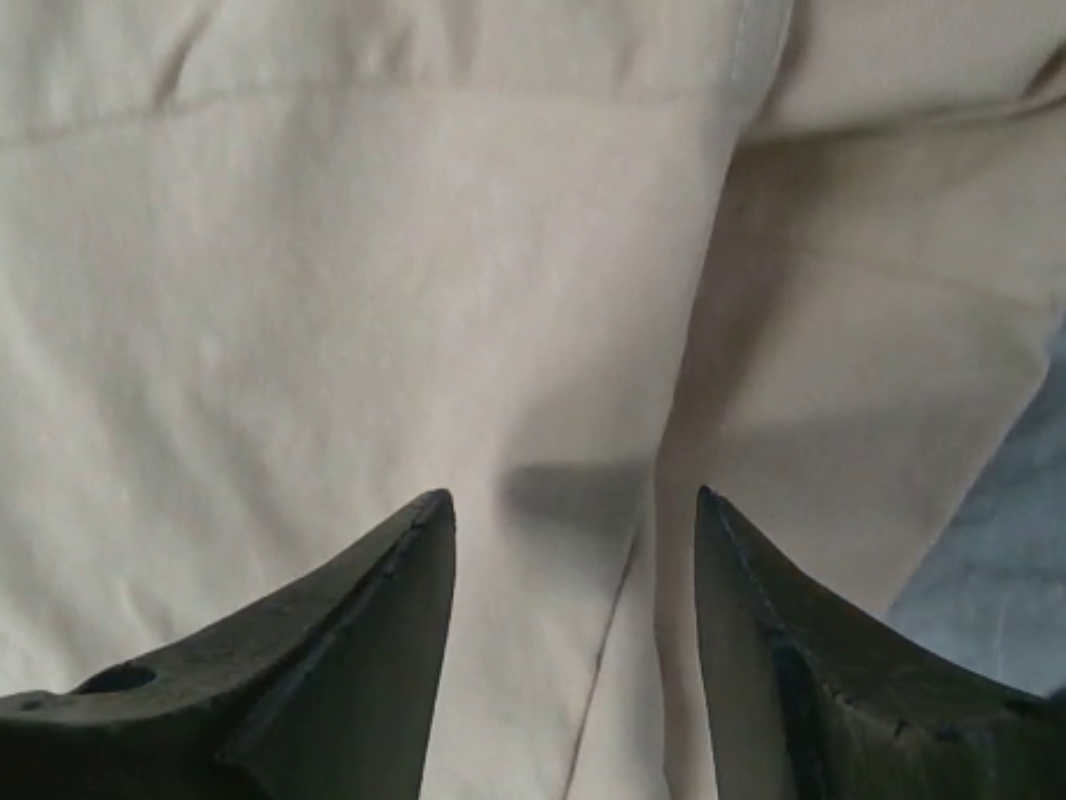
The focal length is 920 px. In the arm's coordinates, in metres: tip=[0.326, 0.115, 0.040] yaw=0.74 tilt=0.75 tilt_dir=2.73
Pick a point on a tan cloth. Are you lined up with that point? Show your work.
Tan cloth: pixel (347, 216)
Spot straight below the gripper: (599, 496)
Offset right in the picture ≈ -0.046 m
Offset up in the picture ≈ 0.047 m
Picture right, in the arm's axes = (cos(yaw), sin(yaw)) = (cos(0.74), sin(0.74)) = (0.738, 0.674)
Picture up, in the arm's axes = (-sin(yaw), cos(yaw)) = (-0.674, 0.738)
Move = offset right * picture right + offset up * picture up = -0.046 * (0.738, 0.674) + 0.047 * (-0.674, 0.738) = (-0.066, 0.004) m
Goal = tip + move = (0.326, 0.115) + (-0.066, 0.004) = (0.260, 0.119) m
Length of the move = sqrt((-0.066)^2 + 0.004^2) = 0.066 m
Lined up (within 0.02 m)? 0.066 >= 0.02, so no
